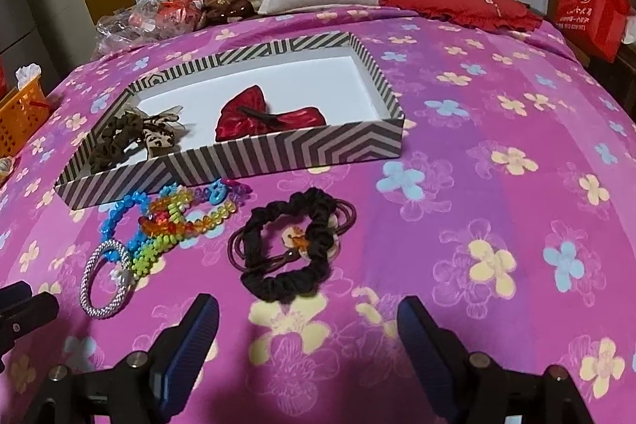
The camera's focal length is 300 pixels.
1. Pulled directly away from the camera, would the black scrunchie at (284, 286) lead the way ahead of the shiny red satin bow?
No.
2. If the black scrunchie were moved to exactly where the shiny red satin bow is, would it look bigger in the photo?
No.
